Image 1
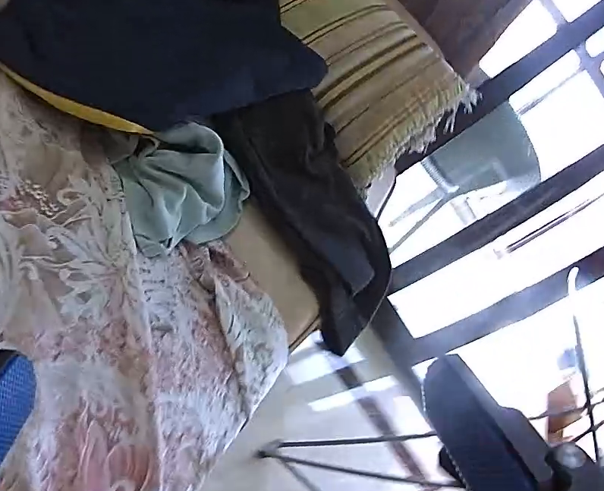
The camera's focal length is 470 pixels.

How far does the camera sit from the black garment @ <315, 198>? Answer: It's roughly 58.4 cm from the lens.
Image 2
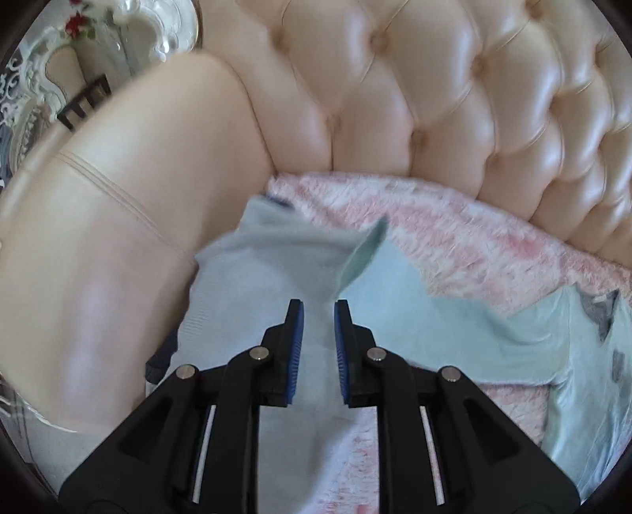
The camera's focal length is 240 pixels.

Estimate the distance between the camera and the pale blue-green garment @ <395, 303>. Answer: Estimated at 27.1 cm.
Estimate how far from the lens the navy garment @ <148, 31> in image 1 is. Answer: Around 43.5 cm.
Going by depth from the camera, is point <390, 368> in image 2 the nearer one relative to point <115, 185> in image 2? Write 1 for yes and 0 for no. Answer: 1
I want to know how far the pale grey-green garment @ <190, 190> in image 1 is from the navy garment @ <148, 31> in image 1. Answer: 18.2 cm or so.
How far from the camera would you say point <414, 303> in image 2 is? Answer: About 27.5 cm.
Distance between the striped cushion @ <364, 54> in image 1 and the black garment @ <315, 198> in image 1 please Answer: It comes to 29.3 cm.
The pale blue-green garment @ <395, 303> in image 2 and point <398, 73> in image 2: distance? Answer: Looks like 30.6 cm.
